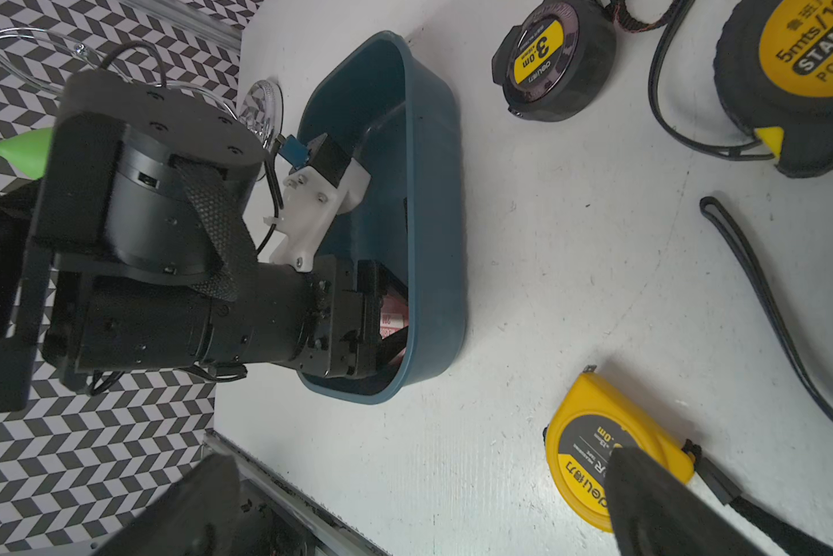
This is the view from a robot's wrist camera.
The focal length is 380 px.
Ignoring left-right and up-down, how far ahead of the fingers along the approach axis is the tape measure at (816, 51)?
[A] 46 millimeters
[B] 81 millimeters
B
What up/down adjustment of the end effector, in its own frame, centers it on the tape measure at (816, 51)?
[A] 84 millimeters down
[B] 84 millimeters up
B
Camera view: the tape measure at (816, 51) left or right of the gripper?
[A] left
[B] right
B
